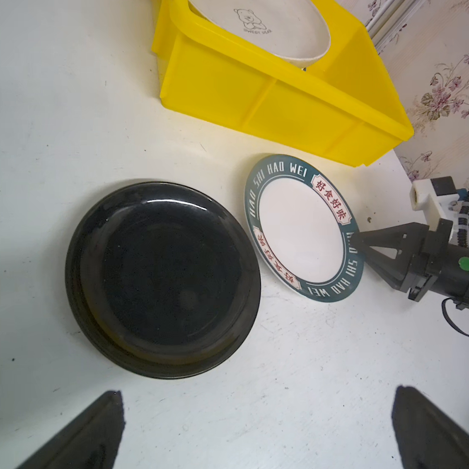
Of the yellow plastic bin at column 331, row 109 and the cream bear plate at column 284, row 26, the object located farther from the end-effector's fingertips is the cream bear plate.
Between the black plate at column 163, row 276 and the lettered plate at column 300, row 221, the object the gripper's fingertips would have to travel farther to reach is the lettered plate.
